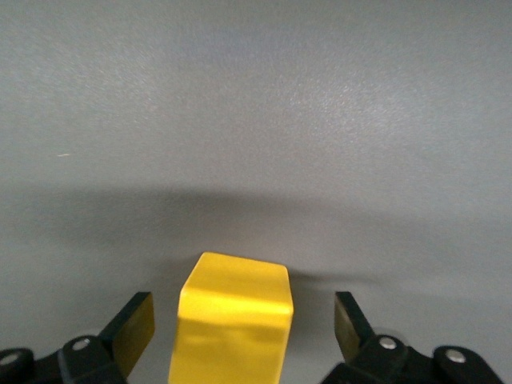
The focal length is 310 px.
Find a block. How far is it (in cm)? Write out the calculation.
Pixel: (235, 308)
Opposite edges: (178, 316), (289, 331)
Size in pixels = sqrt((289 - 178)^2 + (331 - 316)^2) = 112 px
True size ≈ 4.6 cm
Depth = focal length * true size / size in pixels = 310 * 4.6 / 112 = 12.7 cm
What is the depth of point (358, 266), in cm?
18.0
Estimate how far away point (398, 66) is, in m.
0.166
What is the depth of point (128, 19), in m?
0.162
